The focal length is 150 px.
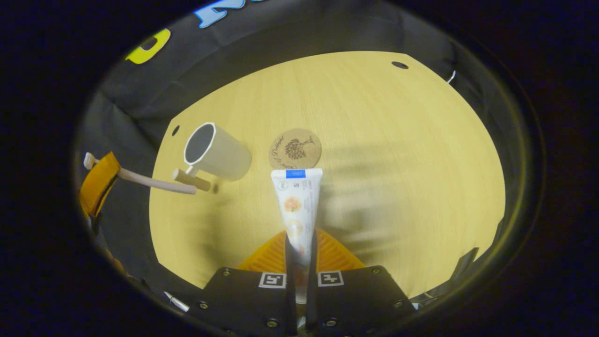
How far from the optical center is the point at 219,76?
0.404 meters

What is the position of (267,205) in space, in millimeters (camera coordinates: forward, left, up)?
(234, 52, -59)

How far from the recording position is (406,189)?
180 mm

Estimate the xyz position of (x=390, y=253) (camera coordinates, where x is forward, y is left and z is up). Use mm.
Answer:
(157, -130, -131)

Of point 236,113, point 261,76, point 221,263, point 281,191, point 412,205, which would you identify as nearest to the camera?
point 281,191

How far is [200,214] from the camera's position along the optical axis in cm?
26.4

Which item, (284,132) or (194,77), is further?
(194,77)

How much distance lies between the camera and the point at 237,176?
256 mm

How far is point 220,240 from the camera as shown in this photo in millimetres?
233

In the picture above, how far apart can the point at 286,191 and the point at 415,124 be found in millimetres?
265

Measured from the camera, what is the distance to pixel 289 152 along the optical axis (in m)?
0.250

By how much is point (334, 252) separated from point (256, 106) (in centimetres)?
36.7

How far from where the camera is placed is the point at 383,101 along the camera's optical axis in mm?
235

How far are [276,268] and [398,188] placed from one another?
0.197 m

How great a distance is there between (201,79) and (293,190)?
2.105 feet

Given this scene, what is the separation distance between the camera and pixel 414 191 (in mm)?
175

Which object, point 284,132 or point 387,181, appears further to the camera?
point 284,132
